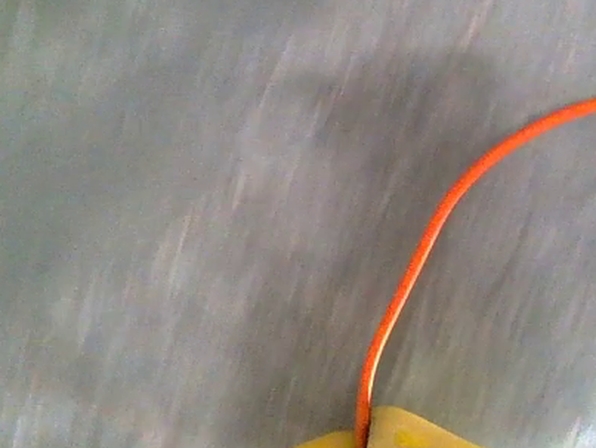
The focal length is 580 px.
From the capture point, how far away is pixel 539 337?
89mm

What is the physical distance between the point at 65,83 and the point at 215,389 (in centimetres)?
5.4

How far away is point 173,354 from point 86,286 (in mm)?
18

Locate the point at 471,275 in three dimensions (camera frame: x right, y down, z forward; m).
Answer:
(0.027, 0.008, 0.089)

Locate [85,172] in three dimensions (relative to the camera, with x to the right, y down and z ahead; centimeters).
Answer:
(-3.4, -0.8, 9.6)

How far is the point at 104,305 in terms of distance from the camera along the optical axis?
9.9cm

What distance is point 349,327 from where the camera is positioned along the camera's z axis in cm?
9.3

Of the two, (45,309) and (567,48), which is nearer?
(567,48)

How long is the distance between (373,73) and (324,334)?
0.042 m

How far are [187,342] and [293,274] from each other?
22mm

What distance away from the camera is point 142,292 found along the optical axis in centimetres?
9.8

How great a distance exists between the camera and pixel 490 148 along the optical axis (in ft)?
0.278

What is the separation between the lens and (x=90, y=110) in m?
0.094

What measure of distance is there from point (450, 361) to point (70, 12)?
0.080m

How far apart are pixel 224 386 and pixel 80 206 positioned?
1.48 inches

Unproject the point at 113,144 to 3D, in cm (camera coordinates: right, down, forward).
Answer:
(-2.9, -1.2, 9.4)

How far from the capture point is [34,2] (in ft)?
0.302

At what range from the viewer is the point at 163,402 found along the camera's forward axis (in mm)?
101

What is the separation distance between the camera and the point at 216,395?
99 millimetres
